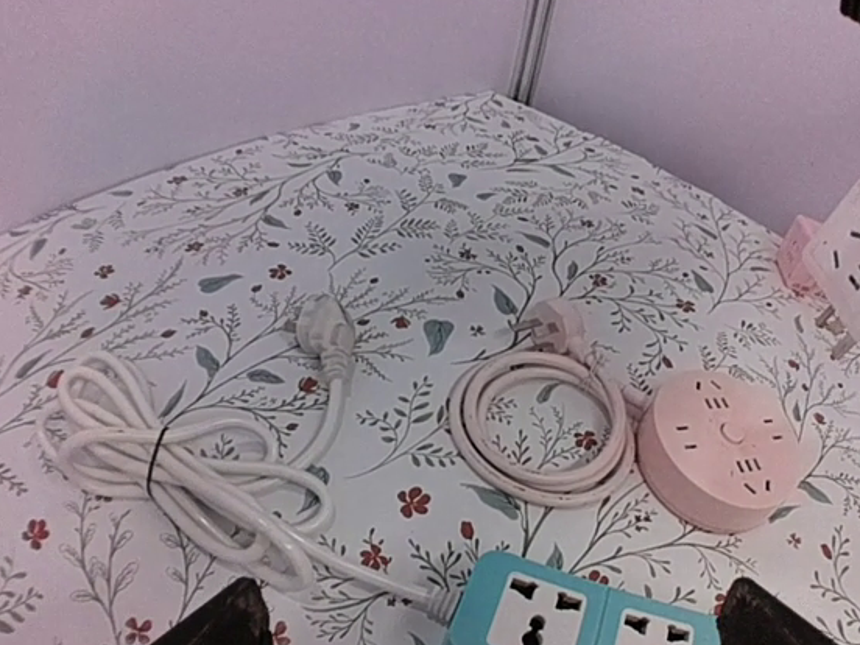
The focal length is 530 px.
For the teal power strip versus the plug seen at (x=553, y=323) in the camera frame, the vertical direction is down.
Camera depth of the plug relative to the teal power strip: farther.
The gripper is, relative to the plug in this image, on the left.
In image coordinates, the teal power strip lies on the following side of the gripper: right.
